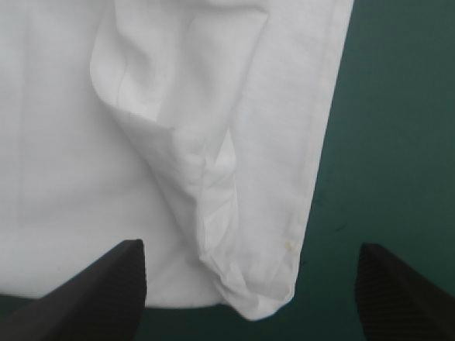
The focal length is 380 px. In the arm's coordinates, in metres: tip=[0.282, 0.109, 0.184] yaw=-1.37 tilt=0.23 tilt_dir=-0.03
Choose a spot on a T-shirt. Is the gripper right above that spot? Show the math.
T-shirt: at (63, 155)
Where the gripper would land: (240, 199)
Gap right in the picture ≈ -0.093 m
Gap up in the picture ≈ 0.025 m
Picture right, in the arm's axes = (cos(yaw), sin(yaw)) = (cos(-1.37), sin(-1.37)) = (0.199, -0.980)
Picture up, in the arm's axes = (-sin(yaw), cos(yaw)) = (0.980, 0.199)
Move = gap right × picture right + gap up × picture up = -0.093 × (0.199, -0.980) + 0.025 × (0.980, 0.199) = (0.006, 0.096) m
Target = tip + move = (0.282, 0.109) + (0.006, 0.096) = (0.288, 0.205) m
Distance to move = √(0.006² + 0.096²) = 0.096 m
Lined up (within 0.02 m)? 0.096 ≥ 0.02, so no
